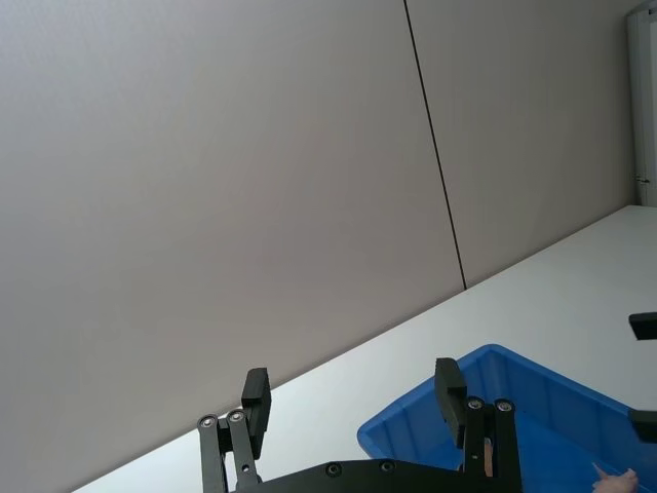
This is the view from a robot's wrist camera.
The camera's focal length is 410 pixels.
Operator: please estimate depth for the surface at 563,329
A: 33 cm
B: 20 cm
C: 52 cm
Robot: C
Operator: Of the surface at 555,473 and the surface at 642,249, which lies nearer to the camera?
A: the surface at 555,473
B: the surface at 642,249
Robot: A
Operator: camera to the surface at 530,252 distance pls
A: 74 cm
B: 111 cm
Robot: A
Operator: I'm trying to figure out if the surface at 575,456 or the surface at 170,144 is closer to the camera. Which?
A: the surface at 575,456
B: the surface at 170,144
Robot: A
Operator: Tell me the distance from the viewpoint to the surface at 204,236.
A: 51 cm
B: 24 cm
Robot: A
Operator: Can you measure the surface at 555,473 to the surface at 204,236?
A: 89 cm
B: 63 cm
C: 127 cm
D: 44 cm
Robot: D
Operator: In three-dimensional space, how far apart are the surface at 575,456 and the surface at 170,144?
A: 100 cm
B: 52 cm
Robot: B
